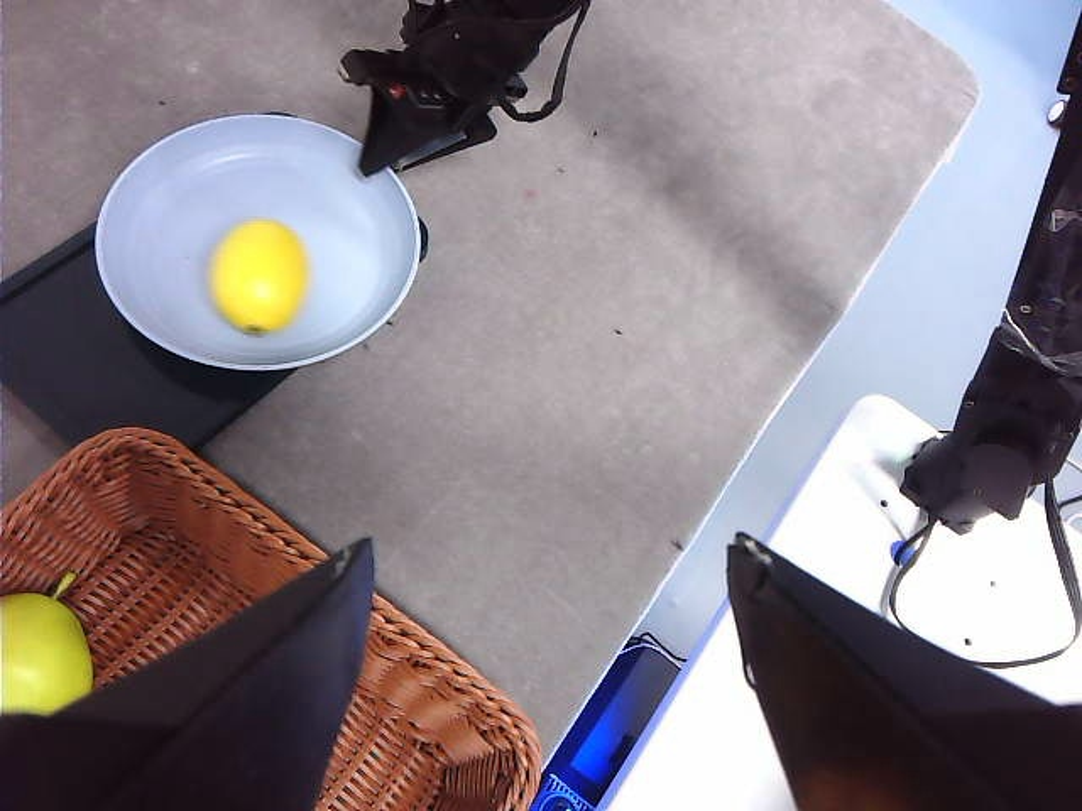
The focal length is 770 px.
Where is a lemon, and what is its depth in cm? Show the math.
Location: (259, 276)
Endpoints: (259, 220), (259, 333)
Size in the image = 333 - 220 = 113 px
True size ~ 7.5 cm
Distance = focal length * true size / size in the image = 770 * 7.5 / 113 = 51.1 cm
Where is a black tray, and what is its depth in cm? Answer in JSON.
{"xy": [68, 347], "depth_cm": 48.4}
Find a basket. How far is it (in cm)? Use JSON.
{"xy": [202, 558], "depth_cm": 44.3}
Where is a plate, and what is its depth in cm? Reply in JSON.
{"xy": [340, 203], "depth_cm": 56.6}
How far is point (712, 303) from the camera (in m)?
0.607
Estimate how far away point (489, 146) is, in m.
0.624
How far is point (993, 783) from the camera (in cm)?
6.7
